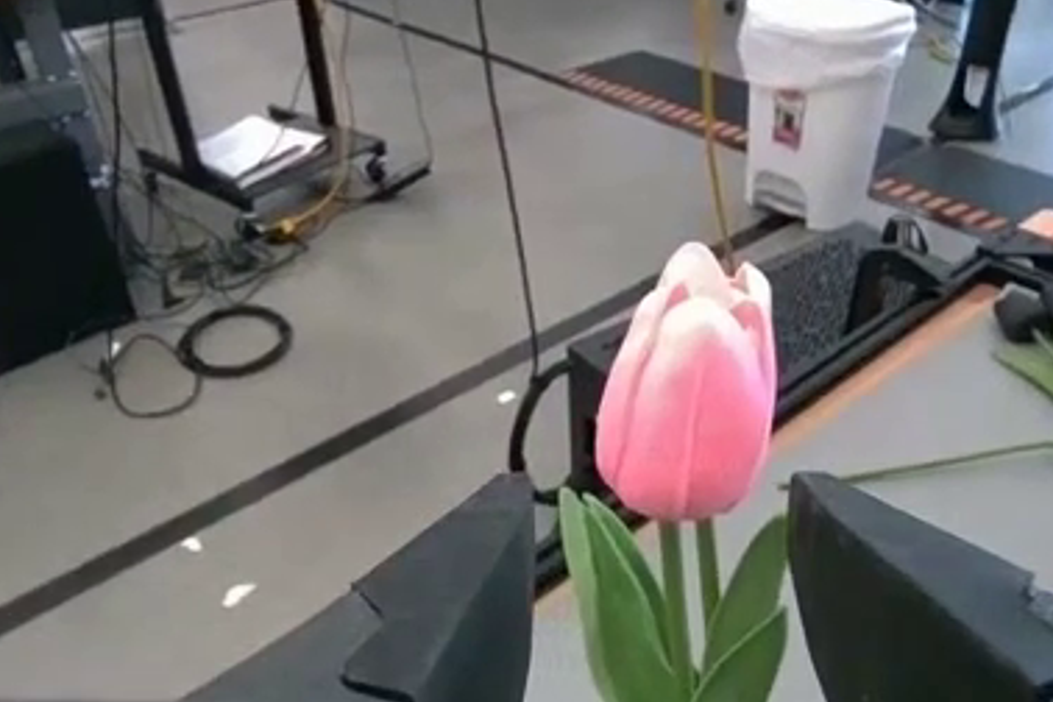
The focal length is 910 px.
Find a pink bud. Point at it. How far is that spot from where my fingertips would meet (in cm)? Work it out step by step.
Where the fingertips would meet: pixel (662, 529), depth ≈ 11.0 cm
Pink bud: pixel (686, 405), depth ≈ 16.4 cm
Ahead = object depth - fingertip depth = 16.4 - 11.0 = 5.4 cm
Right of the fingertips ≈ 0.9 cm
Down from the fingertips ≈ -1.3 cm
Straight-line distance = √(ahead² + right² + down²) = √(5.4² + 0.9² + (-1.3)²) = 5.6 cm
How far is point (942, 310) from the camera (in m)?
0.746
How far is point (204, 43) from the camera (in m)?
3.917
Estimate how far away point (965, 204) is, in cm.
274.2
